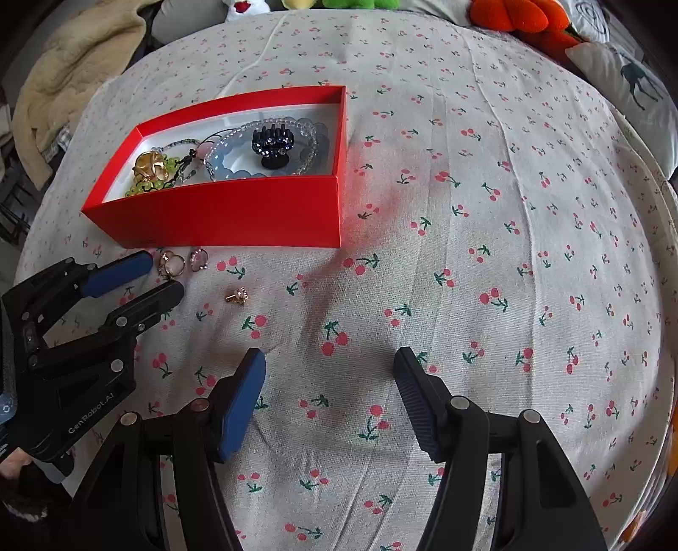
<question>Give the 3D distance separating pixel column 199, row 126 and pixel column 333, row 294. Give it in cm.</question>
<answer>approximately 16.1 cm</answer>
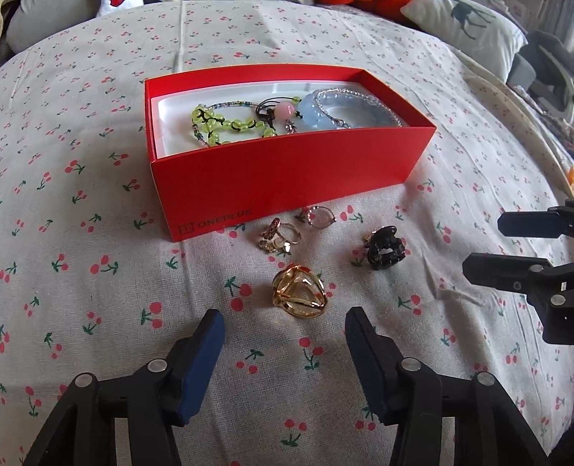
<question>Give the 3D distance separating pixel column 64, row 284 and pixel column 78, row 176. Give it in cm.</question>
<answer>approximately 8.0 cm</answer>
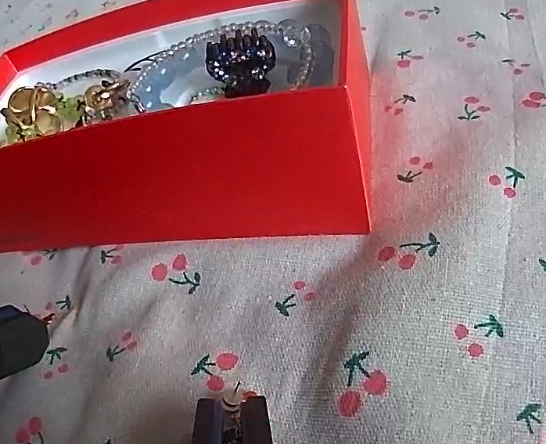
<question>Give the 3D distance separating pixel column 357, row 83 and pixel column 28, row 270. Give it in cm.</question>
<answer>approximately 15.3 cm</answer>
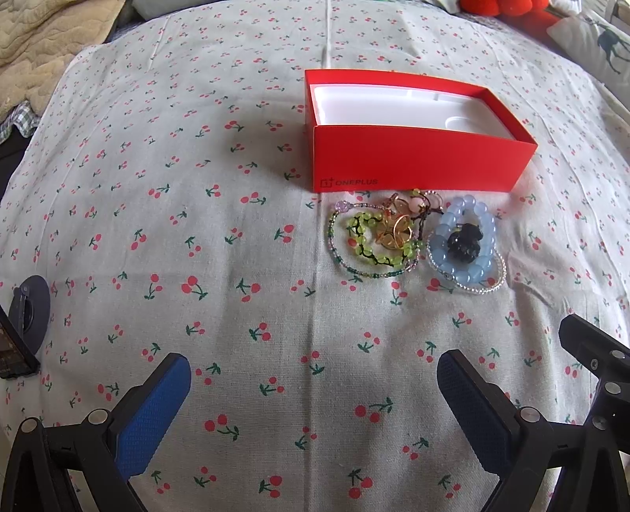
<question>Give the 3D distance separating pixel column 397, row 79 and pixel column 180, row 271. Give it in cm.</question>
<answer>approximately 23.4 cm</answer>
